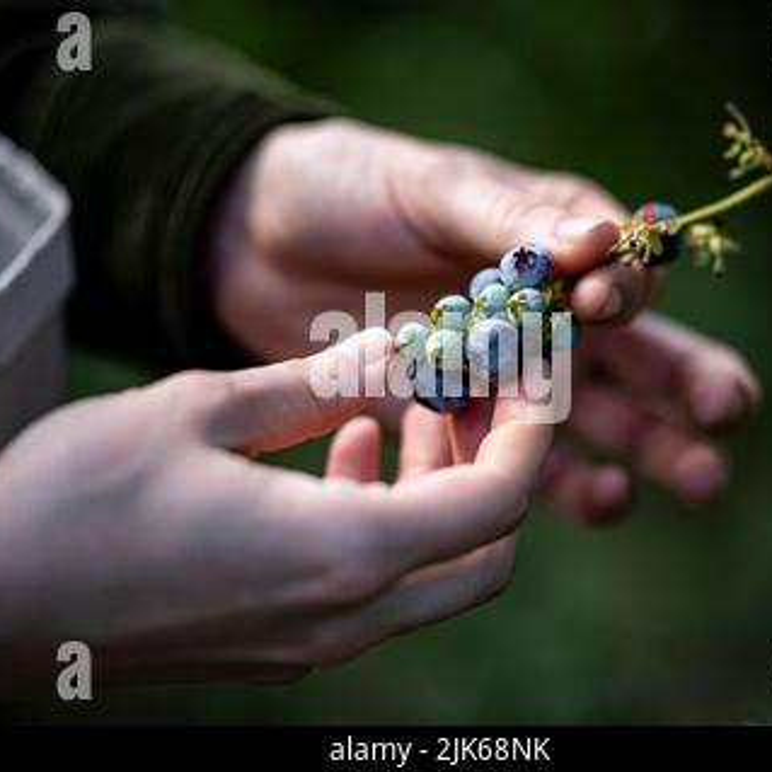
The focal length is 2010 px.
The distance from the camera to the ripe blue blueberry located at (494,349) comes out to 506 millimeters.
The distance between the lens and the cluster of blueberries located at (494,325) is 505 millimeters.
The difference in camera distance, the spot at (407,378) minus the spot at (344,579), is 75 millimeters.
Seen from the camera, the spot at (71,615) lies at a depth of 443 millimeters.
In this image, the depth of the spot at (221,117) is roughly 712 millimeters.
From the ripe blue blueberry located at (494,349) to the cluster of blueberries located at (494,325) it is 6 millimeters.
